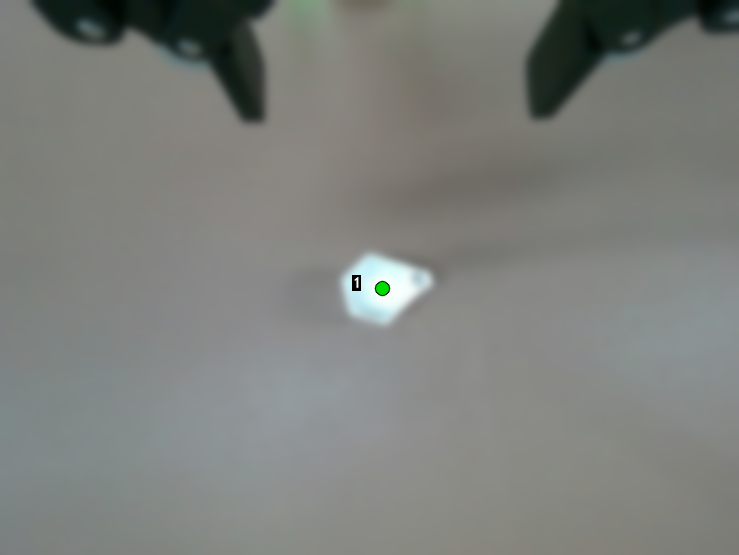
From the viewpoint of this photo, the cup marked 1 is 0.607 meters away.
